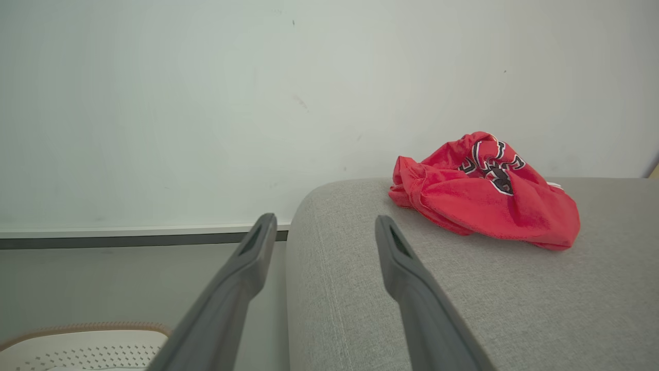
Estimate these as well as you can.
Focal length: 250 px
[INFO] camera range to the point at (247, 132): 63.2 cm
[INFO] range to the white wall at pixel (154, 103): 56.4 cm
[INFO] the red logo garment depth (from camera): 30.3 cm
